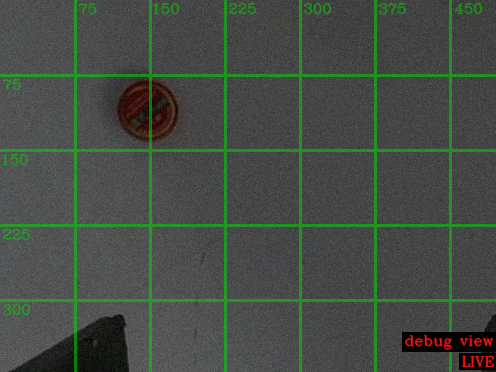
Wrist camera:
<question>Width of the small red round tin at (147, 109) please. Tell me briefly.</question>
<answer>Close to 2.6 cm.</answer>
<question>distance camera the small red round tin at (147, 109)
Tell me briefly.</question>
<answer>Its depth is about 29.6 cm.</answer>
